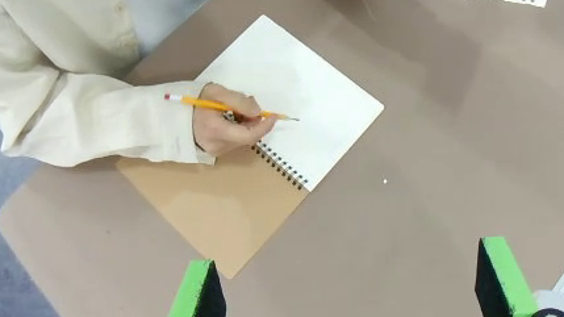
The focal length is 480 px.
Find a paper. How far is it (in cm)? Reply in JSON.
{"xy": [267, 65], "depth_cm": 60.9}
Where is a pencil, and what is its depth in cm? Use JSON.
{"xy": [188, 100], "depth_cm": 51.9}
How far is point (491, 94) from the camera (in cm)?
58.6
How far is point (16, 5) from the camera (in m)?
0.448
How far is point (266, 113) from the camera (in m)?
0.530
